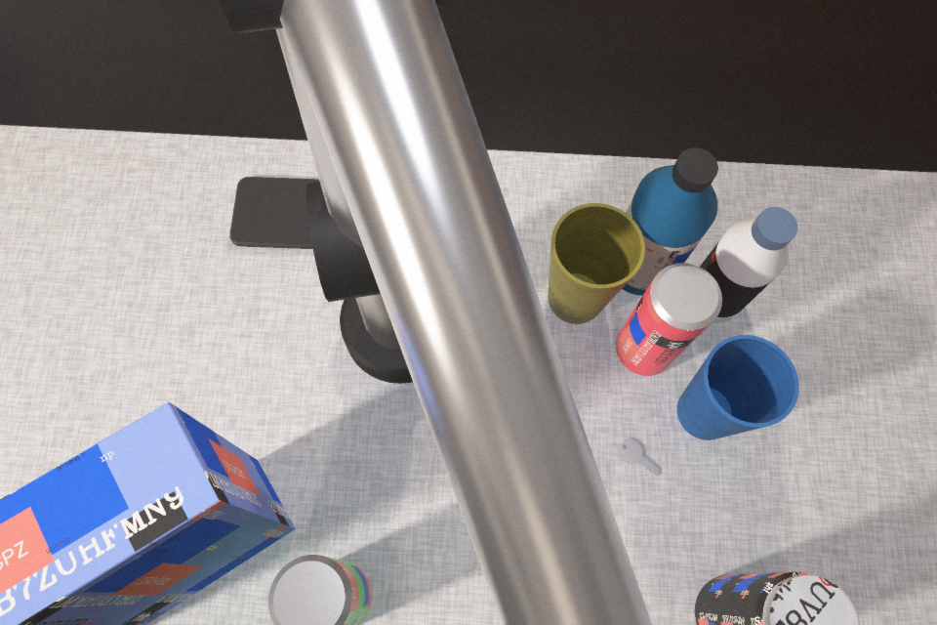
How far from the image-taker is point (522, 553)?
288mm

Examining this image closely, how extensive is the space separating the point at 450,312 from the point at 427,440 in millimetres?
381

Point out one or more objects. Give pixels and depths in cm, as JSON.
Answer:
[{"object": "cup", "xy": [592, 259], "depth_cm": 66.5}, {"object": "can", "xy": [319, 593], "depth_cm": 47.2}]

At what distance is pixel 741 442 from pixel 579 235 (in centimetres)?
22.7

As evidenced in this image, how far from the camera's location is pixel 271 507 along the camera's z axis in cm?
56.2

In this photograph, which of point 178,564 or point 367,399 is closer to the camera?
point 178,564

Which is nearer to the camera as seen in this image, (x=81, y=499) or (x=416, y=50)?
(x=416, y=50)

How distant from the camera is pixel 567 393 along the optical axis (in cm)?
30.0

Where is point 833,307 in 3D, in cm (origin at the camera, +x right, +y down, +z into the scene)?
(33.7, -0.5, 69.2)

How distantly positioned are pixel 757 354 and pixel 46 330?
1.995 feet

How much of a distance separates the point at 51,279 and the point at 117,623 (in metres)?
0.326

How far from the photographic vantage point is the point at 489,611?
0.595 m

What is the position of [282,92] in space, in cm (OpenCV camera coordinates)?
(-39.7, -47.0, 159.7)

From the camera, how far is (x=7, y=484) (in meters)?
0.621

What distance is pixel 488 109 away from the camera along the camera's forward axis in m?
1.592

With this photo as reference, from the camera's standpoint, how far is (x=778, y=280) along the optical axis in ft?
2.296

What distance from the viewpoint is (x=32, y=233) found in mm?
700

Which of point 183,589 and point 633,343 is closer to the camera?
point 183,589
